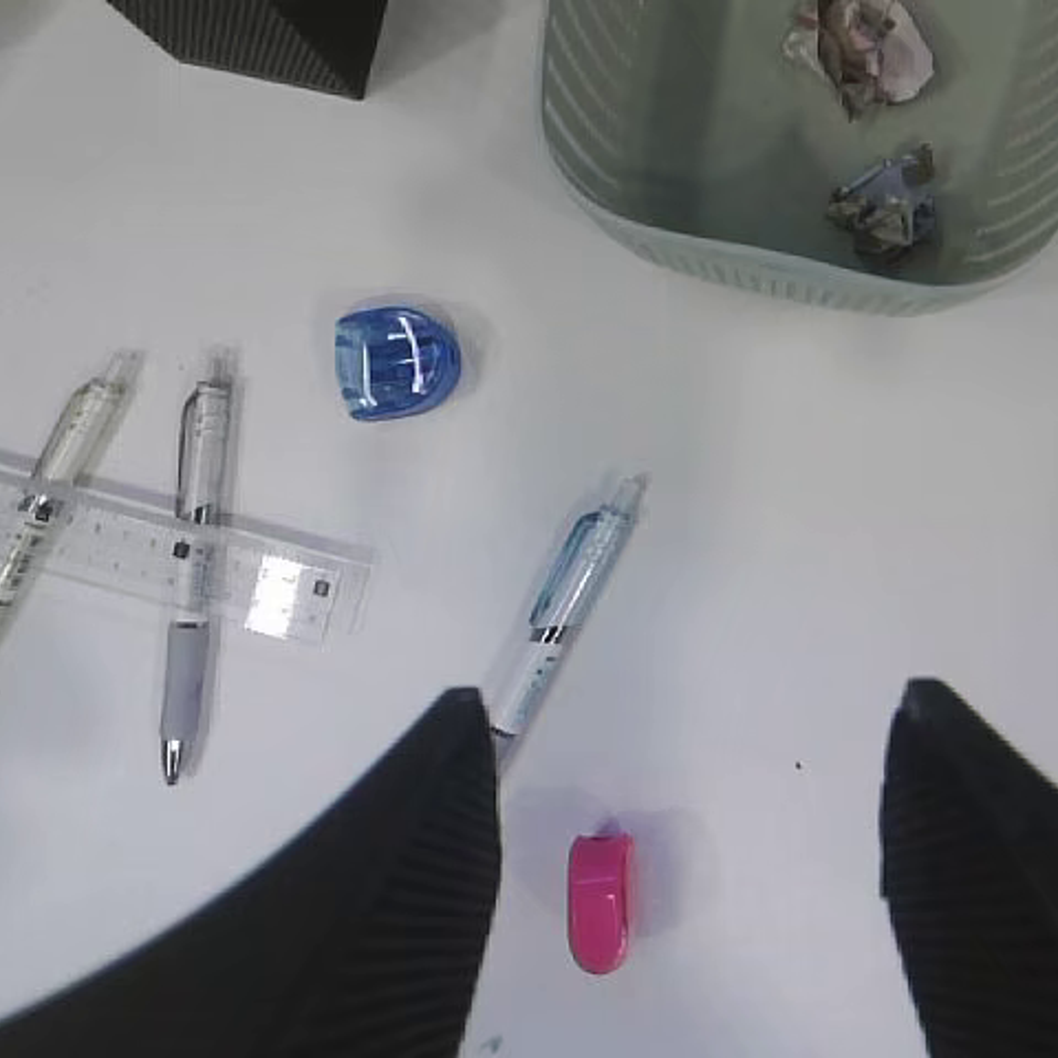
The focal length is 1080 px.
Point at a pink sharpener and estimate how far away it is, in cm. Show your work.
Pixel: (602, 860)
Opposite edges: (567, 902), (631, 904)
Size in the image = √((631 − 567)² + (904 − 902)²) = 64 px
True size ≈ 2.0 cm
Distance = focal length × true size ÷ size in the image = 1080 × 2.0 ÷ 64 = 33.8 cm
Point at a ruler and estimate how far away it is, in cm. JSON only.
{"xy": [283, 585], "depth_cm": 38.0}
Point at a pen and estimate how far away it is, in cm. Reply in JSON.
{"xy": [602, 530], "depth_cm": 36.9}
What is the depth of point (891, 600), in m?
0.371
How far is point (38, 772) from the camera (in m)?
0.383
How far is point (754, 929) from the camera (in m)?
0.368
